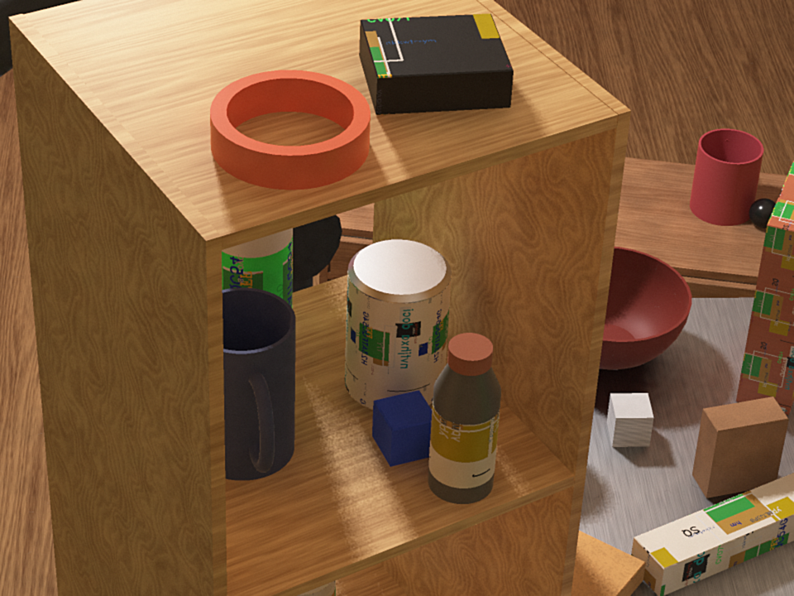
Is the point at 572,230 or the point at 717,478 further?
the point at 717,478

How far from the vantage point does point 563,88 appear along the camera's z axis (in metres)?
1.31

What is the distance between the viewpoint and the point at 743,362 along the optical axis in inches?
78.93

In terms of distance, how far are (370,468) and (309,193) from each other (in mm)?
320

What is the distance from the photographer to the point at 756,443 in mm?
1896

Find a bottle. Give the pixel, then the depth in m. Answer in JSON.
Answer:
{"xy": [465, 422], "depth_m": 1.401}

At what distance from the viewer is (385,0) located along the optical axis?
4.583 feet

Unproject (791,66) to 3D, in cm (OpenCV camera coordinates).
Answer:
(78.5, -46.0, 413.2)

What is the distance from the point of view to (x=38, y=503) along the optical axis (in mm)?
3047

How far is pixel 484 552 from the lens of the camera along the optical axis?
1638mm

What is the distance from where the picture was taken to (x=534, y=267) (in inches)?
56.62

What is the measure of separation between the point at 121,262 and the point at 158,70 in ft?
0.41

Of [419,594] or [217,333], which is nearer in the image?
[217,333]

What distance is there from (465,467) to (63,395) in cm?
30.1

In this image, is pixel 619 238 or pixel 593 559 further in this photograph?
pixel 619 238

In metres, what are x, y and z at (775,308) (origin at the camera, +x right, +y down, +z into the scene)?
(0.356, 0.010, 1.956)

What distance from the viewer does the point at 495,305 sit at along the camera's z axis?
1.50m

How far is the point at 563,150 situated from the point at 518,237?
105 millimetres
